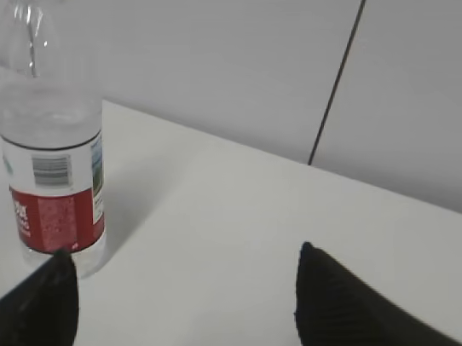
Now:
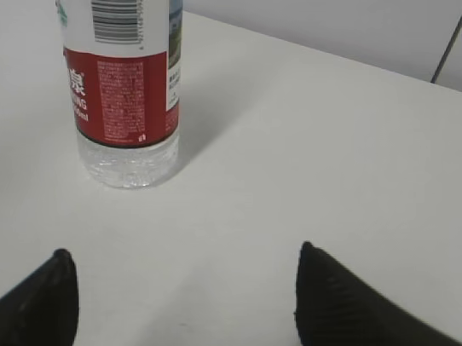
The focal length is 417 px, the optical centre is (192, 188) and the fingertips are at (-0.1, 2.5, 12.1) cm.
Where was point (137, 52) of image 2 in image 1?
[69, 192]
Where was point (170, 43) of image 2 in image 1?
[93, 181]
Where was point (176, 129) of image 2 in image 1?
[103, 232]
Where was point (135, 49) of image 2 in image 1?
[66, 190]
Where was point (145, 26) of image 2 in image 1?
[74, 175]
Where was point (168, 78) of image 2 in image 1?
[94, 203]
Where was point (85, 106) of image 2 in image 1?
[28, 227]
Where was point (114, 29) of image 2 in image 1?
[50, 180]
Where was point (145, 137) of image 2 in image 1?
[77, 245]
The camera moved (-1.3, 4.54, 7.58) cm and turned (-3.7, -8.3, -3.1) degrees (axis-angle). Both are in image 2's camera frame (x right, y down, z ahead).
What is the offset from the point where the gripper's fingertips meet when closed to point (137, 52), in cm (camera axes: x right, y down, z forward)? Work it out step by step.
Match in image 1: (69, 192)
Lens distortion: small
Corrected for the turn = (69, 192) rotated by (3.7, 8.3, 3.1) degrees = (133, 160)
Disparity in y = 160 - 52 = 108 px
Pixels from centre = 160 - 188 = -28 px
Depth = (focal length × move down - pixels from centre × move ahead) / disparity = (417 × 4.54 - (-28) × 7.58) / 108 = (1893.18 - (-212.24)) / 108 = 2105.42 / 108 = 19.5 cm
Right of the camera = (x - centre x) × depth / focal length = (137 - 192) × 19.5 / 417 = -2.6 cm
Down from the camera = (y - centre y) × depth / focal length = (52 - 188) × 19.5 / 417 = -6.4 cm
From the fingertips = (right, down, depth) - fingertips = (-2.6, -6.4, 19.5) - (-0.1, 2.5, 12.1) = (-2.5, -8.9, 7.4) cm
Is that point where the fingertips would close? no
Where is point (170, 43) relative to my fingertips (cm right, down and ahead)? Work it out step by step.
Match in image 1: (93, 181)
Lens distortion: small
Corrected for the turn = (93, 181) rotated by (3.7, 8.3, 3.1) degrees = (156, 151)
Disparity in y = 151 - 43 = 108 px
Pixels from centre = 151 - 188 = -37 px
Depth = (focal length × move down - pixels from centre × move ahead) / disparity = (417 × 4.54 - (-37) × 7.58) / 108 = (1893.18 - (-280.46)) / 108 = 2173.64 / 108 = 20.1 cm
Right of the camera = (x - centre x) × depth / focal length = (170 - 192) × 20.1 / 417 = -1.1 cm
Down from the camera = (y - centre y) × depth / focal length = (43 - 188) × 20.1 / 417 = -7.0 cm
From the fingertips = (right, down, depth) - fingertips = (-1.1, -7.0, 20.1) - (-0.1, 2.5, 12.1) = (-1.0, -9.5, 8.0) cm
Is that point where the fingertips would close? no
